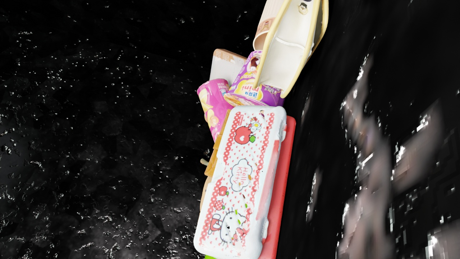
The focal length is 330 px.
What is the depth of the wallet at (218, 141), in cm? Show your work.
Opposite edges: (230, 110), (204, 174)
Real span ≈ 12.2 cm
Span in pixels = √((230 - 204)² + (174 - 110)²) = 69 px
Depth = focal length · real span / span in pixels = 330 · 12.2 / 69 = 58.3 cm
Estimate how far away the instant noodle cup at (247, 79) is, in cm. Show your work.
Opposite edges: (224, 98), (284, 99)
Real span ≈ 10.8 cm
Span in pixels = √((284 - 224)² + (99 - 98)²) = 60 px
Depth = focal length · real span / span in pixels = 330 · 10.8 / 60 = 59.4 cm
